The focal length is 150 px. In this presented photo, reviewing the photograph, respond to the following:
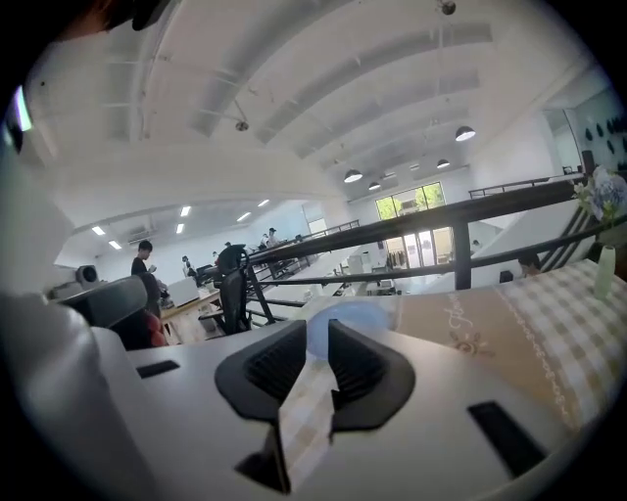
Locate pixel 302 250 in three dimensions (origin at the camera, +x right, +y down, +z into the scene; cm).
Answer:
(-8.1, 1.2, 80.9)

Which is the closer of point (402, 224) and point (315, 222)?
point (402, 224)

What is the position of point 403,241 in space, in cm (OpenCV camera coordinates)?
(447.2, -39.3, 706.1)

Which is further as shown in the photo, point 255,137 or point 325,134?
point 325,134

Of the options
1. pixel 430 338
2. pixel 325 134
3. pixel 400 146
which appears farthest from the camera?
pixel 400 146

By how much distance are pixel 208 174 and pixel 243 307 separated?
8.965 feet

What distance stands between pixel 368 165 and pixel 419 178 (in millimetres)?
2267

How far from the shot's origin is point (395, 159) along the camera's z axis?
520.0 cm

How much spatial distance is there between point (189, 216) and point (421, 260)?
10.487 metres

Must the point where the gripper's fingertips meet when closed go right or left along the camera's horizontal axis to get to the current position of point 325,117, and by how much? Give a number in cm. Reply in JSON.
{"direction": "right", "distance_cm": 22.1}

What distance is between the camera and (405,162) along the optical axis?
16.753ft

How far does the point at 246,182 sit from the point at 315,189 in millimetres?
2534

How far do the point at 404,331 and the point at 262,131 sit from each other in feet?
13.768

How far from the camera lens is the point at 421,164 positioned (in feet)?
15.902

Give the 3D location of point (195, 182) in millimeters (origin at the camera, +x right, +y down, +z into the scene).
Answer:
(-2203, -1204, 2107)

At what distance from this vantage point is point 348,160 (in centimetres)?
505.7

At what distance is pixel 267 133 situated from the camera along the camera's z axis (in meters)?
2.946

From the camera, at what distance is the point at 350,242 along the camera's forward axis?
0.652 metres

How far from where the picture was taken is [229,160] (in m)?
2.645

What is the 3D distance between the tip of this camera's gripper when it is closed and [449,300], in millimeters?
482

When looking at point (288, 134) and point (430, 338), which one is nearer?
point (430, 338)

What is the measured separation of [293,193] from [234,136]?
6.815ft

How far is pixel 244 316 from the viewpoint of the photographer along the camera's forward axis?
0.999 meters

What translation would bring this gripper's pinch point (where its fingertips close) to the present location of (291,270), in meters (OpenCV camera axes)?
(-0.699, 0.552, 3.920)

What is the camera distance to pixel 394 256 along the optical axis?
7308 millimetres

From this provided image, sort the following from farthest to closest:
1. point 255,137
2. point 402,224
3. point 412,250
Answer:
point 412,250, point 255,137, point 402,224

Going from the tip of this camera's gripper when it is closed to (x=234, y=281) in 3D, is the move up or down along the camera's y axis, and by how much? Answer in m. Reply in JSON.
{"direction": "down", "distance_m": 0.130}
